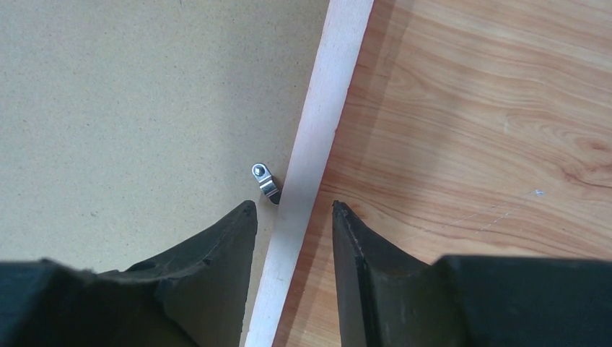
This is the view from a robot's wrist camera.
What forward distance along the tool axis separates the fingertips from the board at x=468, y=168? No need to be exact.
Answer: 1 centimeter
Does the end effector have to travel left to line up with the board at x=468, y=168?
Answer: no
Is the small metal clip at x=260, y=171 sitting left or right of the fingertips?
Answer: left
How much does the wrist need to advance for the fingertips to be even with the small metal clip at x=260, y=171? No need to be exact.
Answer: 2 centimeters
